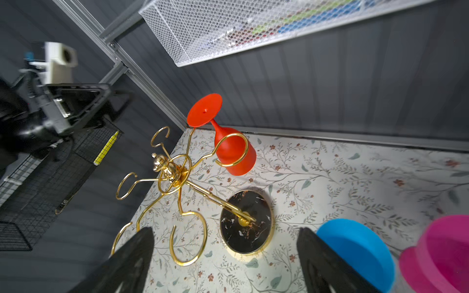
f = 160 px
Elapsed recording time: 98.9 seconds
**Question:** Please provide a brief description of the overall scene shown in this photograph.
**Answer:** A gold-coloured stand with several curved hooks and a dark round base is positioned on a pale, floral-patterned surface. A red object stands behind it, while blue and pink objects appear towards the lower right. Dark grey panels, a white perforated shelf and a black wire basket surround the area.

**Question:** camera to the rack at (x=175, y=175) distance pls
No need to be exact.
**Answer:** Around 25cm

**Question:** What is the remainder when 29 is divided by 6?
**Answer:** The remainder is 5.

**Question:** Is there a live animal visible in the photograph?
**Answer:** No, there is not.

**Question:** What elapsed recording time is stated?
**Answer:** 98.9 seconds

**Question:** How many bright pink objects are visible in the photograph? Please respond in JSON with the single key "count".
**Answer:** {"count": 1}

